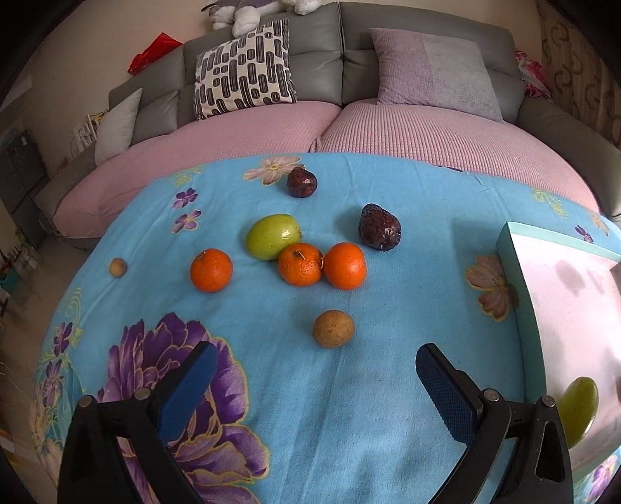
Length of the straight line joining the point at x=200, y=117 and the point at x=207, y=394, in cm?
90.8 centimeters

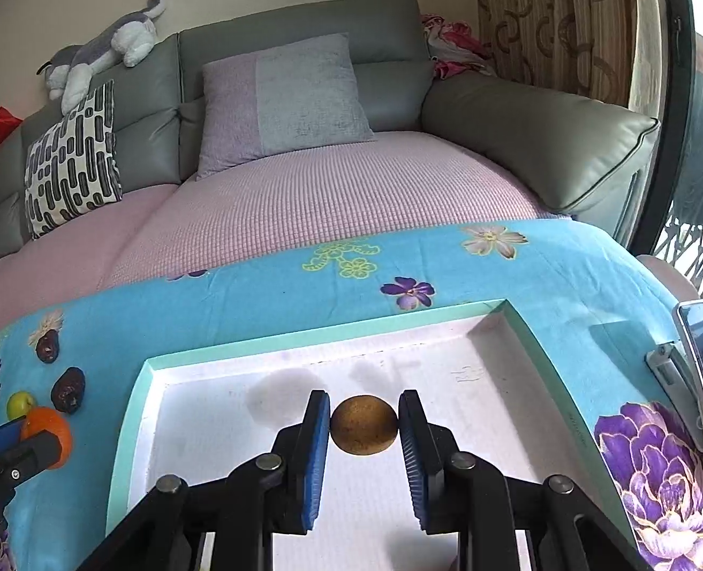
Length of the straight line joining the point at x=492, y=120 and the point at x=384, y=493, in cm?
68.2 centimeters

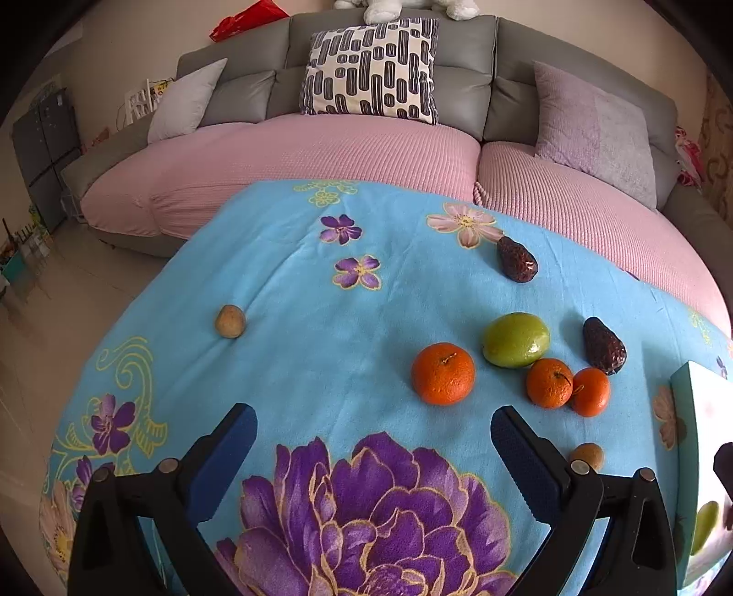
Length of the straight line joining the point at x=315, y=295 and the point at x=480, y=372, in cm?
13.5 centimeters

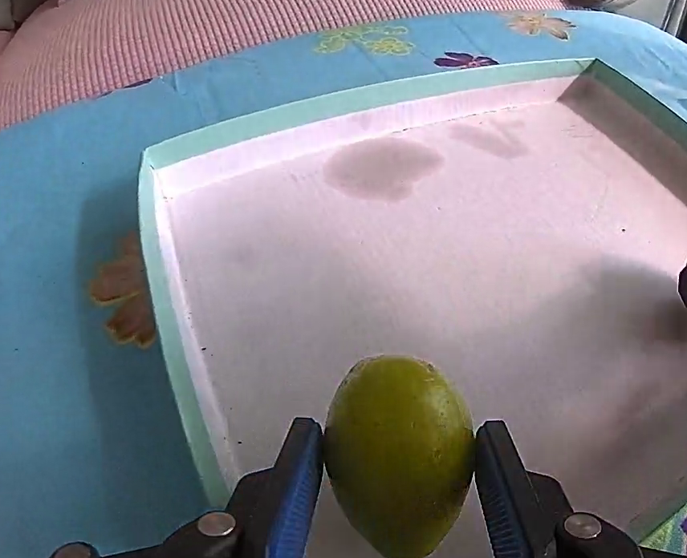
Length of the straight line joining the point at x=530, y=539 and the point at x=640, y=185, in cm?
23.8 centimeters

